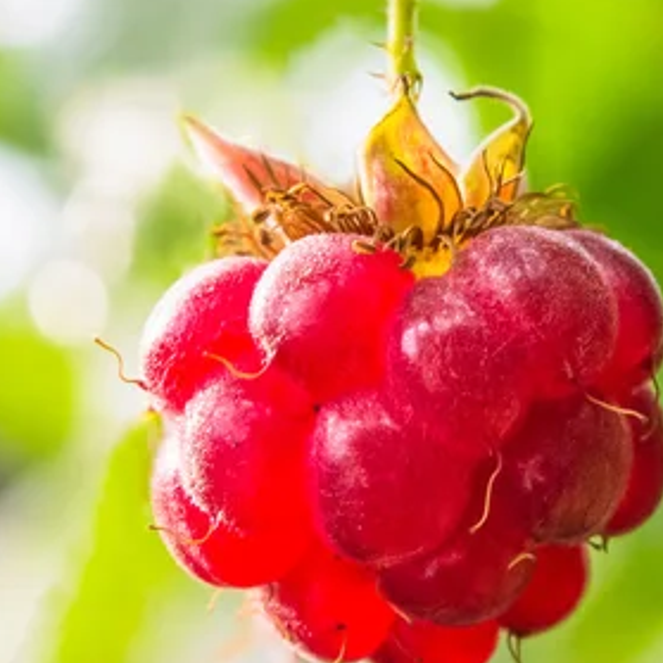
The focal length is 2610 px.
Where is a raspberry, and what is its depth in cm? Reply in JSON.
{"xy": [405, 405], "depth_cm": 8.5}
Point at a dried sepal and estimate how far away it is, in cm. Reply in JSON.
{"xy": [250, 169], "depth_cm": 9.8}
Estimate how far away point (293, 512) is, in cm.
8.8
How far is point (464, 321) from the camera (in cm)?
8.4
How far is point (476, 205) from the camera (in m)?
0.094
